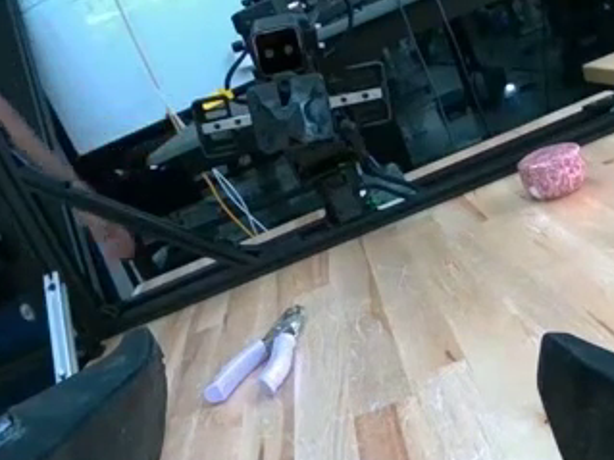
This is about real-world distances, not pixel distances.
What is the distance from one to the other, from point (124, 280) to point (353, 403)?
593mm

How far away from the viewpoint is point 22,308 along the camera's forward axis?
2.888ft

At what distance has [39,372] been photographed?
0.839 m

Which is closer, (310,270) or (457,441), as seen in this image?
(457,441)

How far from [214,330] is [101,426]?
627 millimetres

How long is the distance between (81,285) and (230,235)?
236 mm

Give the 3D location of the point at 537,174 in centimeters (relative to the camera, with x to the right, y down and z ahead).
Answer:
(23.5, -5.6, 64.2)

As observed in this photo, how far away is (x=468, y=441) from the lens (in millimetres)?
360

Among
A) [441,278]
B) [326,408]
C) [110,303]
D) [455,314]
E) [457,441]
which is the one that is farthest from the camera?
[110,303]

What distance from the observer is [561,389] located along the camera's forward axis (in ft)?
0.323

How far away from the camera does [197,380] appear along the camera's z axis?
589mm

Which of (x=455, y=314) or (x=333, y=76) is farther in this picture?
(x=333, y=76)

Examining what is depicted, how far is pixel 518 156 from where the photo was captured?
30.80 inches

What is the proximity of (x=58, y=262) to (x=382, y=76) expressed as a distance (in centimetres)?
46.0

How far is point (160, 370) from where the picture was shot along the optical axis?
0.327 feet

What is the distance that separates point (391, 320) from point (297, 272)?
234mm

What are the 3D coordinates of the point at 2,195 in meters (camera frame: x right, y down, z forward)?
(-0.363, -0.041, 0.738)

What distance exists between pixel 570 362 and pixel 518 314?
392 millimetres

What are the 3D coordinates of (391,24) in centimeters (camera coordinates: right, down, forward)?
(14.5, -35.3, 108.8)

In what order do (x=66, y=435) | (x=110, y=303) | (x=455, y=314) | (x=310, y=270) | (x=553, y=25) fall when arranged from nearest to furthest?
1. (x=66, y=435)
2. (x=455, y=314)
3. (x=310, y=270)
4. (x=110, y=303)
5. (x=553, y=25)

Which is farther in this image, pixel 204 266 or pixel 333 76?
pixel 204 266

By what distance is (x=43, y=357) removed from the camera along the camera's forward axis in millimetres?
837

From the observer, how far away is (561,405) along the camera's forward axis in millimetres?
98
